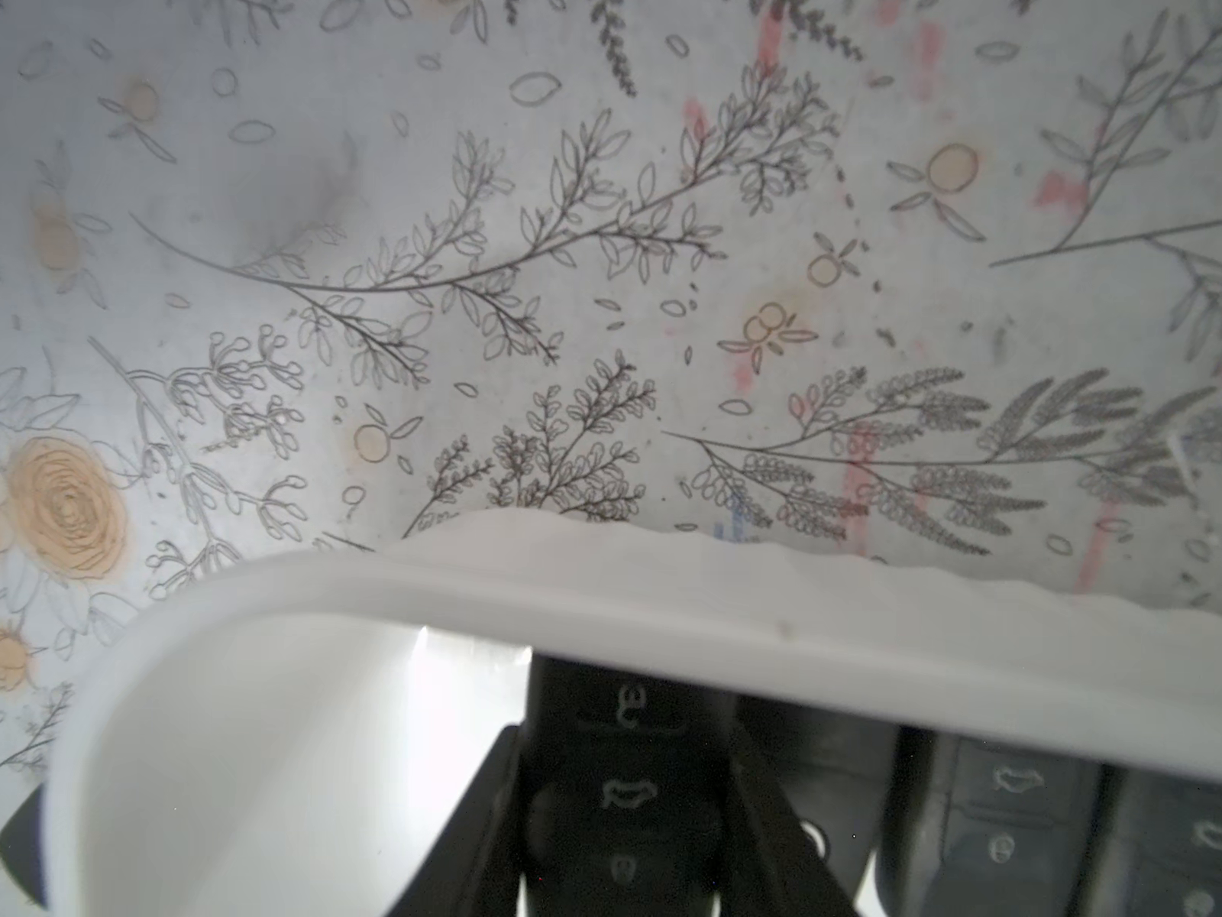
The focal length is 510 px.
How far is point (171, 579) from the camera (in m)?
0.142
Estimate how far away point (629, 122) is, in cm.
10.5
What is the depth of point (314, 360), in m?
0.124
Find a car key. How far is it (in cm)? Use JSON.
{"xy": [626, 794], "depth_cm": 7.2}
